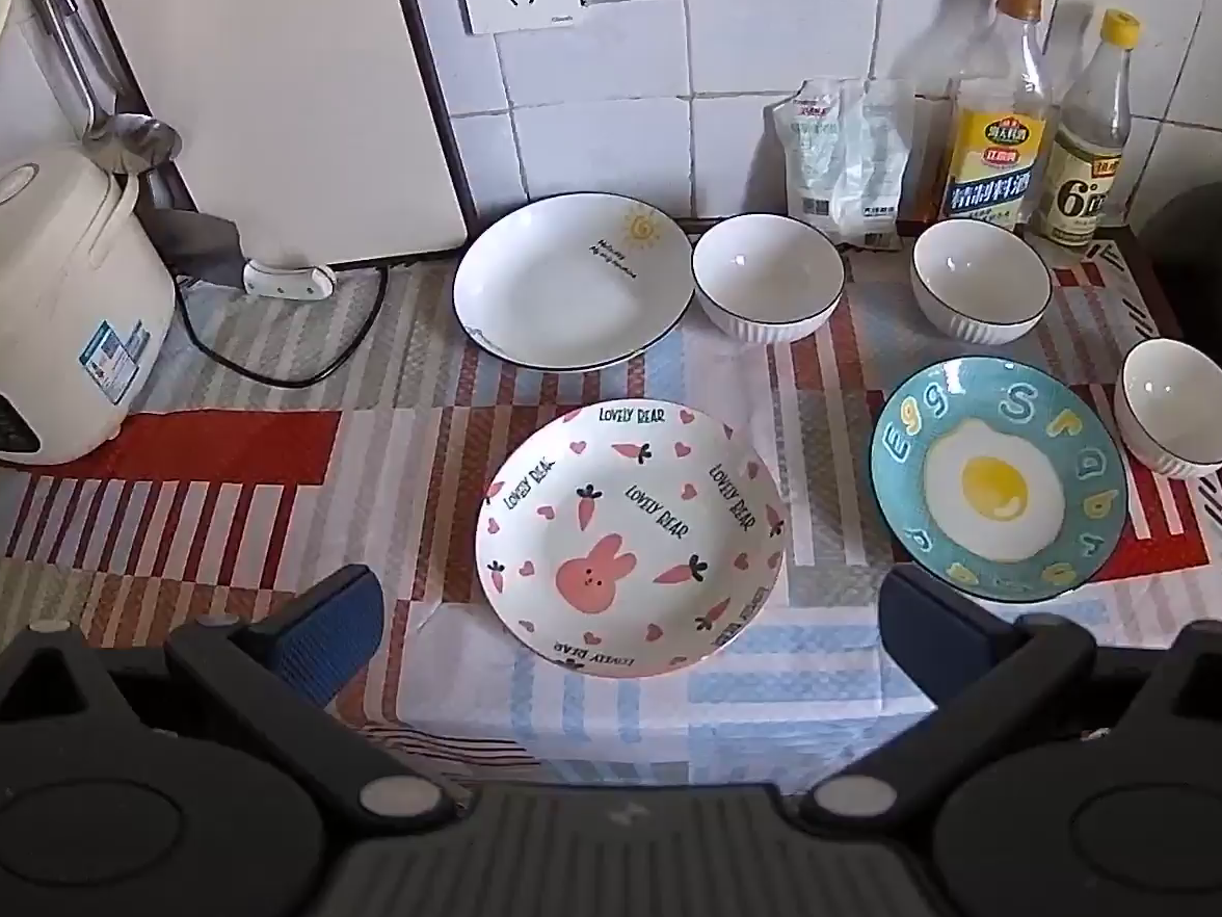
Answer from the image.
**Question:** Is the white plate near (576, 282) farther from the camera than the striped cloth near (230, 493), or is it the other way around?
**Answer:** The white plate.

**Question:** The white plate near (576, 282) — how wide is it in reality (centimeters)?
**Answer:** 19.9 centimeters.

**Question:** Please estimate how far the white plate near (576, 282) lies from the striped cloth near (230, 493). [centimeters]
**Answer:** 34.3 centimeters.

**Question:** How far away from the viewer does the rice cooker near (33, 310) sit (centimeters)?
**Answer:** 48.5 centimeters.

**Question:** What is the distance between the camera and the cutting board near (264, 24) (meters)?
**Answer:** 0.516 meters.

